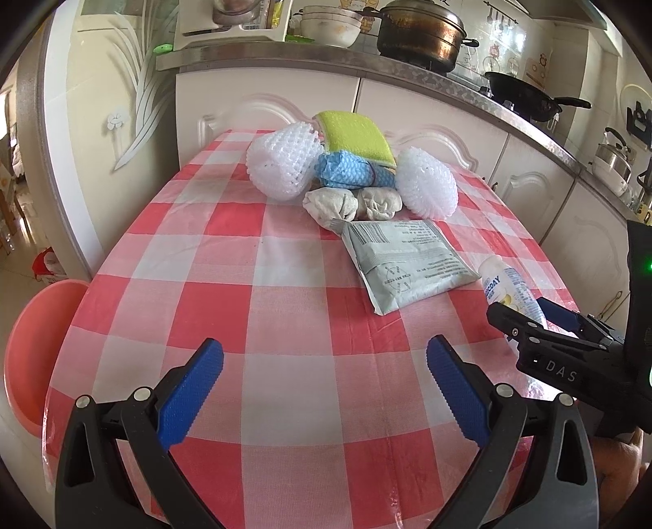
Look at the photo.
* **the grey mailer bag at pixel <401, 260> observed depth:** 20.0 centimetres.
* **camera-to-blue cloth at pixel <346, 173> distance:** 23.0 centimetres.
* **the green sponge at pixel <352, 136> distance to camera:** 27.2 centimetres.
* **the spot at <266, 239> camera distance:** 22.0 centimetres.
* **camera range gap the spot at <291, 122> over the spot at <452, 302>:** 26.4 centimetres.
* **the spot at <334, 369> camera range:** 14.7 centimetres.
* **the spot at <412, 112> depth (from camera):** 44.9 centimetres.
